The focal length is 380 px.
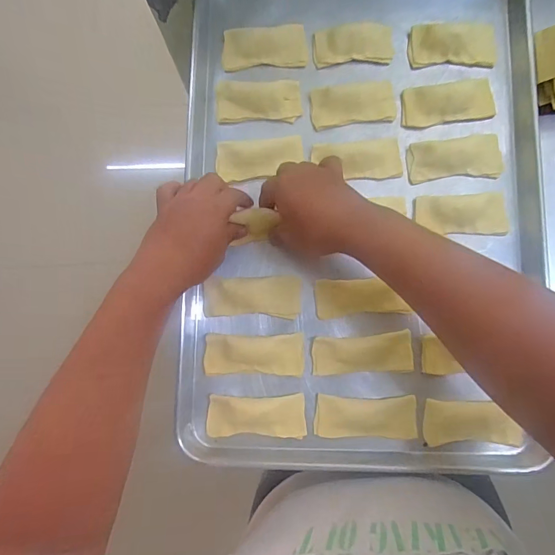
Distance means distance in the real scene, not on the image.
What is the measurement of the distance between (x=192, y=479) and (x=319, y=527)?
40.1 cm

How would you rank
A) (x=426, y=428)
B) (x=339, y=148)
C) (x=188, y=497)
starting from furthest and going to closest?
(x=188, y=497) → (x=339, y=148) → (x=426, y=428)

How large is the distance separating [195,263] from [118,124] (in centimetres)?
232.7

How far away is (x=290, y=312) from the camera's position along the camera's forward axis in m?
0.44

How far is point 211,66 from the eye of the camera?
0.47 m

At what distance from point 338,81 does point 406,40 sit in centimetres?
10.1

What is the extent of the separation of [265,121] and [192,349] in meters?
0.29

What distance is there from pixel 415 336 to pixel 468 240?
0.443 ft

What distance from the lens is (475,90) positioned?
18.12 inches

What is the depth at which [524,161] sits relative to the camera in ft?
1.46

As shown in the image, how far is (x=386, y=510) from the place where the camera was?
0.34m

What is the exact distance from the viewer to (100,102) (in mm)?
2216

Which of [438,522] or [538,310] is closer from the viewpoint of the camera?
[538,310]

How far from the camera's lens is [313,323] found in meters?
0.44

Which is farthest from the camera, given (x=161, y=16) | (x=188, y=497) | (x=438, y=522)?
(x=188, y=497)

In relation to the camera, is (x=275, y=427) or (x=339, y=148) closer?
(x=275, y=427)

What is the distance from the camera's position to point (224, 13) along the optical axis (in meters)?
0.48

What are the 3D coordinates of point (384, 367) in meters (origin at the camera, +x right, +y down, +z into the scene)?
(0.121, 0.101, 0.428)

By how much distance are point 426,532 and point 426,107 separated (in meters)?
0.44

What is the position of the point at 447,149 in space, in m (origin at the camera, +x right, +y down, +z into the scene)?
(0.201, -0.151, 0.447)

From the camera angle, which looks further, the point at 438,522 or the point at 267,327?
the point at 267,327

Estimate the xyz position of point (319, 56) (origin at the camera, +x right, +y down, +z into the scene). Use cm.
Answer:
(5.3, -27.8, 47.6)

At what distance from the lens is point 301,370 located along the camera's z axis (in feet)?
1.41
